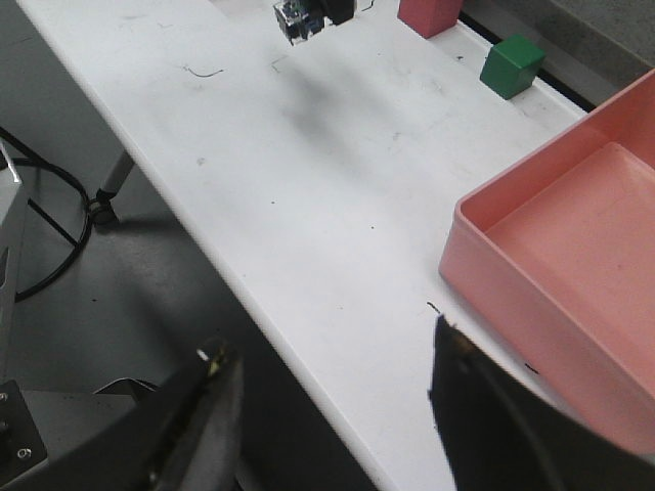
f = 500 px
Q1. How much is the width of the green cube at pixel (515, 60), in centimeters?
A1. 6.1

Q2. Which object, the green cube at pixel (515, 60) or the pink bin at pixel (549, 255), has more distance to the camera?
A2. green cube

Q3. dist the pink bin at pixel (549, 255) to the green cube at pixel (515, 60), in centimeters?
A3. 23.9

